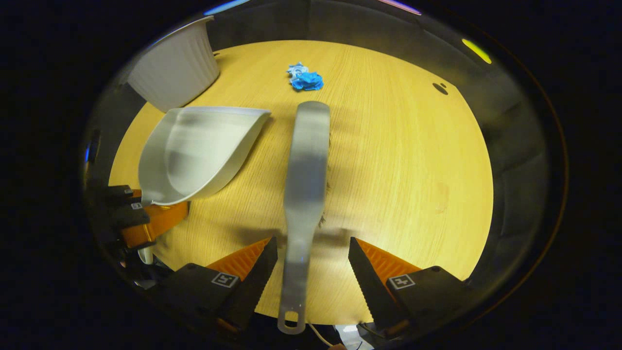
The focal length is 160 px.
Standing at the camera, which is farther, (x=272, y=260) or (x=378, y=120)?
(x=378, y=120)

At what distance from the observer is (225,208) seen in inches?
6.35

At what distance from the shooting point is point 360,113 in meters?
0.196

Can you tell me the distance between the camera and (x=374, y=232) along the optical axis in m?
0.158

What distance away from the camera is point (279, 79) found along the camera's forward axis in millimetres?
212

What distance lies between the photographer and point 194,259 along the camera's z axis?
14.1cm

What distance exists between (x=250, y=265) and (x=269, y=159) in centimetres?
13.0

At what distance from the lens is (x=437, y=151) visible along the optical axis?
185 mm

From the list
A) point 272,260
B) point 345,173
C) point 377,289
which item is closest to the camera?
point 377,289

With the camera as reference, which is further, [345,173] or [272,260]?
[345,173]

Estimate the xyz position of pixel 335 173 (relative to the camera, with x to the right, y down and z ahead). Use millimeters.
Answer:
(26, -6, 173)

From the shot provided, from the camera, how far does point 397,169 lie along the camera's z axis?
17.6 centimetres

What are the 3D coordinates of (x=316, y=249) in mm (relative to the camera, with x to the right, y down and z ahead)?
(5, 87, 153)

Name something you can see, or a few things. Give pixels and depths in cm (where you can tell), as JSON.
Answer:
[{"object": "blue trash", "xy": [305, 78], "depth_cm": 18.2}, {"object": "broom", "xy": [303, 184]}]

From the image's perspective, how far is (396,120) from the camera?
7.70 inches

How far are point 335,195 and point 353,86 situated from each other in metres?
0.206

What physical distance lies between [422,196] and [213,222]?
0.886 feet

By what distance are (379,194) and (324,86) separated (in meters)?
0.202
